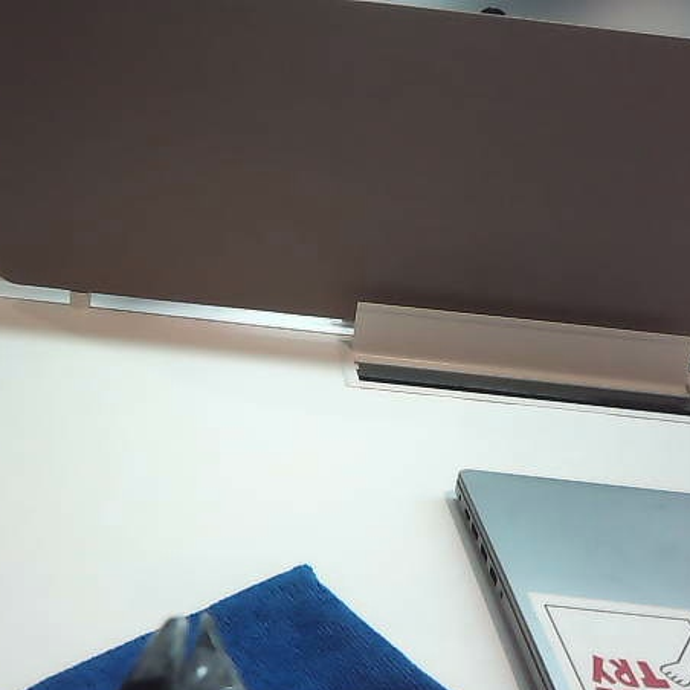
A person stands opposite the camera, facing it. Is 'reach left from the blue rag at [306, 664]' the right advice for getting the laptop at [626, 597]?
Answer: yes
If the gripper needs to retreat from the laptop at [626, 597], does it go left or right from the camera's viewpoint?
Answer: left
